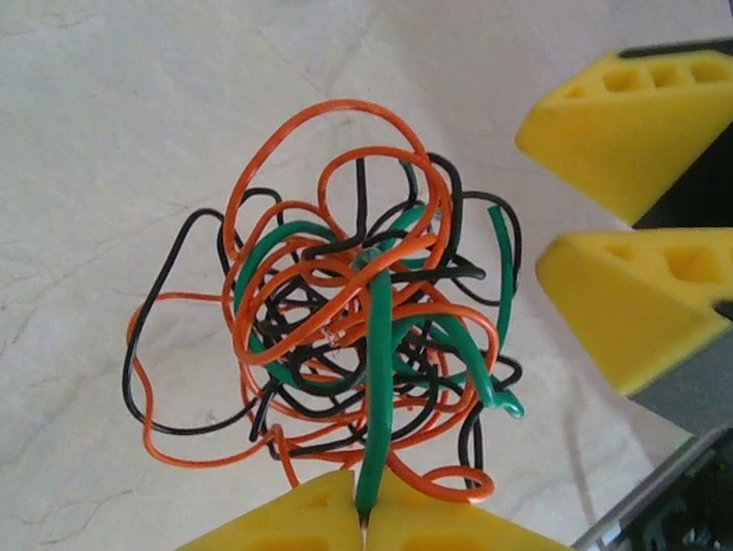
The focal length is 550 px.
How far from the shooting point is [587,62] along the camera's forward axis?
0.40m

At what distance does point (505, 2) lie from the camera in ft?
1.16

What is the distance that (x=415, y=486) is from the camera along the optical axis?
0.08 metres

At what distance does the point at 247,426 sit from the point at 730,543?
0.37 m

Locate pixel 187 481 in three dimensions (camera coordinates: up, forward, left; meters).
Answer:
(-0.083, 0.215, 0.072)

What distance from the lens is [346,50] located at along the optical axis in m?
0.28

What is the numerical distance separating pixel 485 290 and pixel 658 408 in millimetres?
188

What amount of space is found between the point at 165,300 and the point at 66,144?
0.07 meters

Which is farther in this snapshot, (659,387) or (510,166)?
(510,166)

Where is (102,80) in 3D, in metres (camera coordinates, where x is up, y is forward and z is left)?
(0.076, 0.214, 0.103)

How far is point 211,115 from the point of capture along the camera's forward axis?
237 millimetres

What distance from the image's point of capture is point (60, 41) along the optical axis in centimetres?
20.8

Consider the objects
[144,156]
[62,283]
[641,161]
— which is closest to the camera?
[641,161]

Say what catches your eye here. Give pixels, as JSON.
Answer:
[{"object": "cables", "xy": [340, 331]}]

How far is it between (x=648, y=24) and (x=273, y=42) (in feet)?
1.14

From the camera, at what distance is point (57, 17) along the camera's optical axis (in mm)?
208

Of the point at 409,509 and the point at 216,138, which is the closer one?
the point at 409,509

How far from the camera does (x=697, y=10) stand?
19.69 inches
